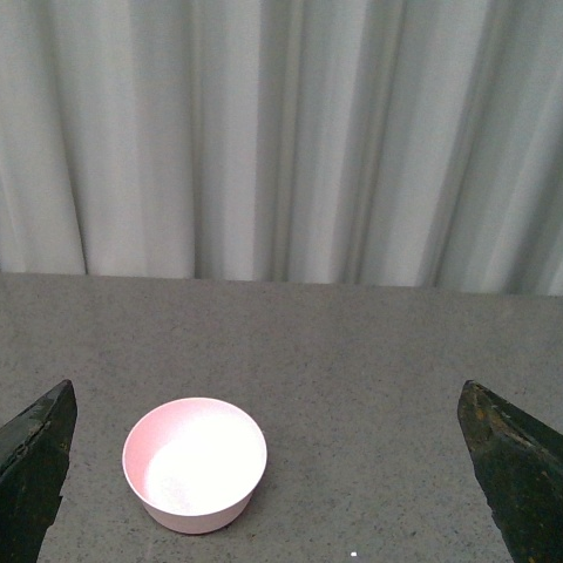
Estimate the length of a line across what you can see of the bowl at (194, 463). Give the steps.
Real span ≈ 12.3 cm
Edge pixels: (148, 413), (244, 510)
Apparent span = sqrt((244 - 148)^2 + (510 - 413)^2) = 136 px
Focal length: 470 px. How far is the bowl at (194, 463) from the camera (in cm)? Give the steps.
Depth = focal length * real span / apparent span = 470 * 12.3 / 136 = 42.5 cm
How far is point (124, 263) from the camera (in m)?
0.754
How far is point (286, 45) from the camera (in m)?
0.596
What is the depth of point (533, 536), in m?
0.079
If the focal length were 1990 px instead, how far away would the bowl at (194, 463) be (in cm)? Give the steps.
Depth = focal length * real span / apparent span = 1990 * 12.3 / 136 = 180.0 cm
